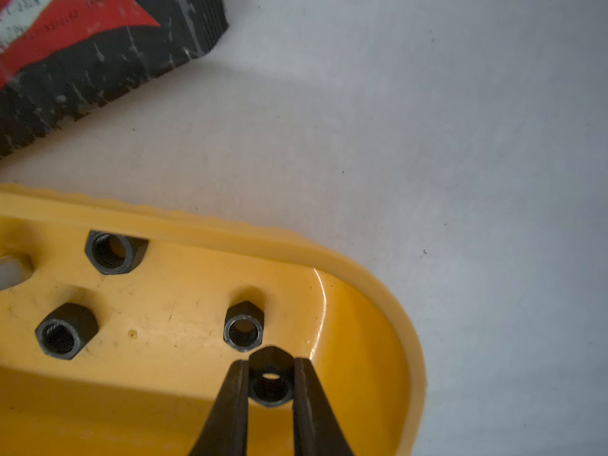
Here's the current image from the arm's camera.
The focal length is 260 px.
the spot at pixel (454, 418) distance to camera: 18 cm.
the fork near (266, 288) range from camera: No fork in this image.
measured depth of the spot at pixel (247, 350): 13 cm.
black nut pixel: (270, 388)
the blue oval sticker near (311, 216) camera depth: Not in view.
